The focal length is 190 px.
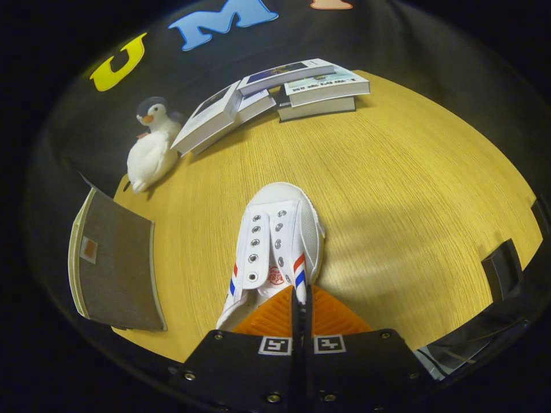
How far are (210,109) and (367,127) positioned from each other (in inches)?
13.47

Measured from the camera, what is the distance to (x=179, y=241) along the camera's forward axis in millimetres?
291

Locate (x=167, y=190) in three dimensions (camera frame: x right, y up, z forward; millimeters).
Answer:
(-258, 46, 396)

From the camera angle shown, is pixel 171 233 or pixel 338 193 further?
pixel 171 233

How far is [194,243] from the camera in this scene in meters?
0.273

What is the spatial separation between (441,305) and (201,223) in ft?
1.149

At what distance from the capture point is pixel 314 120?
32.8 centimetres

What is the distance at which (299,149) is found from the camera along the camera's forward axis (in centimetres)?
29.3

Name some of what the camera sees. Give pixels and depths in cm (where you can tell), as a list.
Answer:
- plush penguin [150, 147]: 38.4 cm
- wooden table [400, 189]: 19.0 cm
- grey storage box [116, 270]
- white lace-less sneaker [274, 240]

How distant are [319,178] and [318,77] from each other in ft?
0.988

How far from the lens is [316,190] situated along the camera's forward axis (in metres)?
0.236

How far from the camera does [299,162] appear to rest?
0.904 feet

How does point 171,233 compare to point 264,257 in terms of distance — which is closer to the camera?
point 264,257

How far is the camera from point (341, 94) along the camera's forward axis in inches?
11.34

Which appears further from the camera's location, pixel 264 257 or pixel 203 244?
pixel 203 244

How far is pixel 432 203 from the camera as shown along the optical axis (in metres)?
0.164

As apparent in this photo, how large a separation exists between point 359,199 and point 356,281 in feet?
0.357

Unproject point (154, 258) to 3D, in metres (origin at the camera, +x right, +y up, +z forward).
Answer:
(-0.241, -0.110, 0.301)
